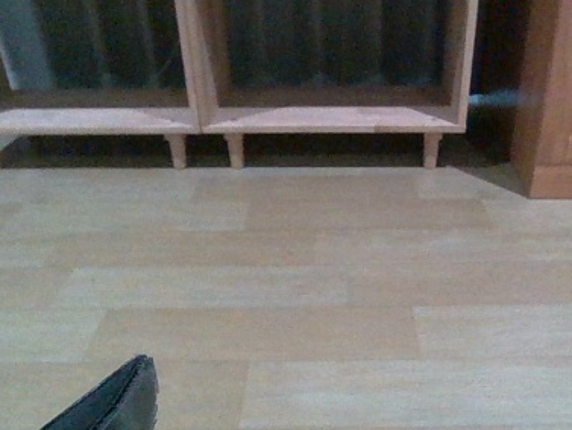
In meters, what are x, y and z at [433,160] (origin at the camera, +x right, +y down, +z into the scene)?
(0.346, -0.128, 1.399)

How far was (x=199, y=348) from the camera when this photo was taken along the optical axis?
2.965 ft

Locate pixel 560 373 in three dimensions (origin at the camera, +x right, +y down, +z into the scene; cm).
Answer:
(38.9, 22.4, 81.2)

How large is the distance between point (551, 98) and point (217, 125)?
0.733 metres

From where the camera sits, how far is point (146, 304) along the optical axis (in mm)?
1003

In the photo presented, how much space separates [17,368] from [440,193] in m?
0.858

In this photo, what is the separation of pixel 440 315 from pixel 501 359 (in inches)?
4.93

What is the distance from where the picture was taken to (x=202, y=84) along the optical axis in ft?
4.497

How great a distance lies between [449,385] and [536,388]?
11.9cm

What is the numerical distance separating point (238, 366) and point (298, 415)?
0.421 feet

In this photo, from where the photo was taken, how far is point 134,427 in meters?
0.091

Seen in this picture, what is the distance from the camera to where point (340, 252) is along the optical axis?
110.6 cm

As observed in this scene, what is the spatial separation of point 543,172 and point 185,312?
787 mm

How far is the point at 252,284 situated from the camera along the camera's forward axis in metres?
1.037

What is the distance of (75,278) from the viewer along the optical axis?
3.531 ft

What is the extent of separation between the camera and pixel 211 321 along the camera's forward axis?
0.959 metres

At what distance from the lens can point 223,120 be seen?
145.0 cm

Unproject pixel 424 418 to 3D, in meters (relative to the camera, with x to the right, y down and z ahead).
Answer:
(0.179, 0.264, 0.758)
